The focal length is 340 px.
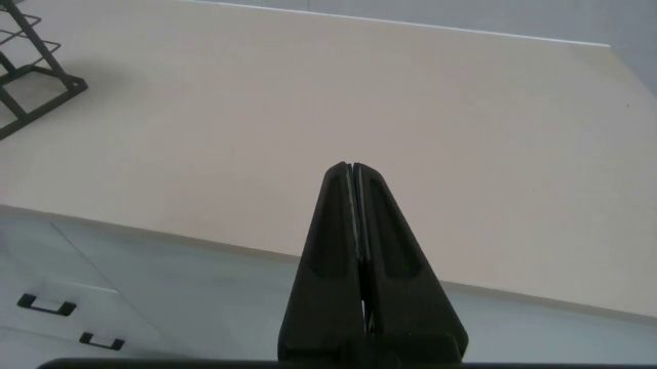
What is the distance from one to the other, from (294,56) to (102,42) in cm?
35.1

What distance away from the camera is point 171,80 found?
0.543 m

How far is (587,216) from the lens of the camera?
0.390 m

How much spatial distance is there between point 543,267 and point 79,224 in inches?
19.59

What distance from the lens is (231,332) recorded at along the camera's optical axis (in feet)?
2.075

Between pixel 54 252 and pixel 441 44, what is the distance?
74.5 cm

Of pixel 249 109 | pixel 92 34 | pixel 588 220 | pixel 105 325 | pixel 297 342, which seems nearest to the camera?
pixel 297 342

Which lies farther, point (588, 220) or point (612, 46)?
point (612, 46)

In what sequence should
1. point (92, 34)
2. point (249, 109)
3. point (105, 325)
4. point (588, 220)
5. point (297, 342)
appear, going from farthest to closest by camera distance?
point (105, 325) → point (92, 34) → point (249, 109) → point (588, 220) → point (297, 342)

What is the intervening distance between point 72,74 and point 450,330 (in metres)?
0.671

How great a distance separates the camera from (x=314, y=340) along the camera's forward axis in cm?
6.4

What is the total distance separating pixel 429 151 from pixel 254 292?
1.014ft

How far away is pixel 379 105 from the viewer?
525 mm

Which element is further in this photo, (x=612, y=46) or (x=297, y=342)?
(x=612, y=46)

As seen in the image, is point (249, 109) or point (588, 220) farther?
point (249, 109)

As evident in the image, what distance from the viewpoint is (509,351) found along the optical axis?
0.444 m

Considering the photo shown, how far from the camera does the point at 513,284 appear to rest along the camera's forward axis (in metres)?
0.332

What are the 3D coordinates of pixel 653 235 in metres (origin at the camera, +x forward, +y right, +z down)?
(0.374, 0.368, 0.057)

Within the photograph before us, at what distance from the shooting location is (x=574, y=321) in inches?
13.83

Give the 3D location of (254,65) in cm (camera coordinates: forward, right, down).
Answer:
(58.8, -12.5, -21.0)

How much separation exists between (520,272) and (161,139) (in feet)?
1.496

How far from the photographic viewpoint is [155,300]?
1.851 ft

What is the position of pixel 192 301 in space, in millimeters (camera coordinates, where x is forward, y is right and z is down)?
(531, -210, 186)
